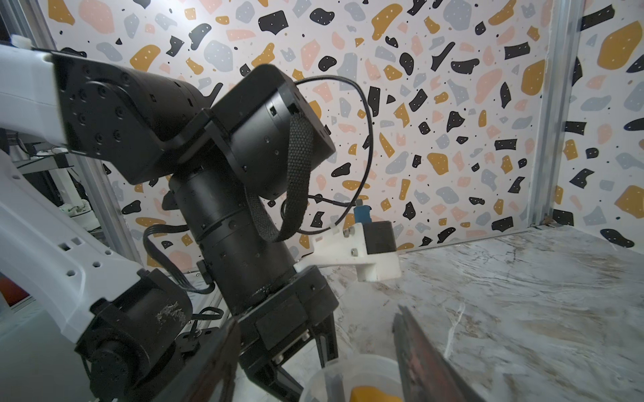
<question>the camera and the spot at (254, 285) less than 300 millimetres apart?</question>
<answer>yep</answer>
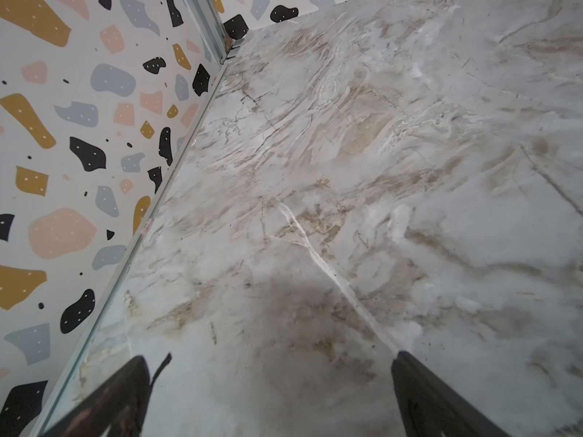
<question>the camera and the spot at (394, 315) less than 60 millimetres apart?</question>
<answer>nope</answer>
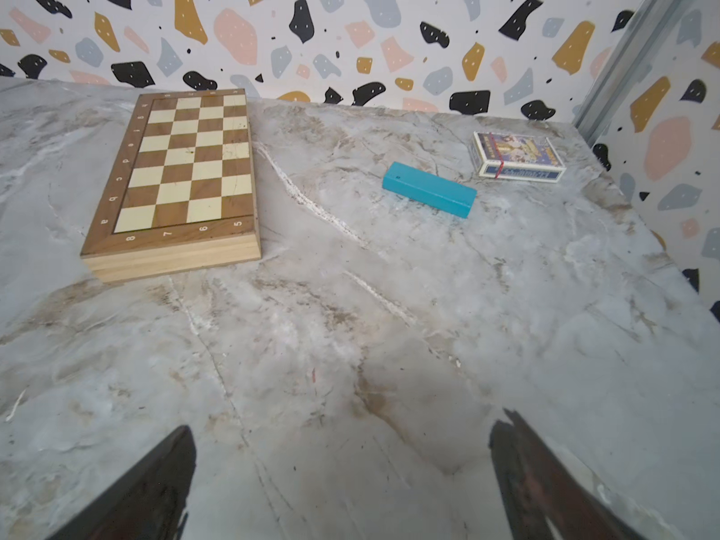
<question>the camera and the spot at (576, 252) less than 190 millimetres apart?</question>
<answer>nope</answer>
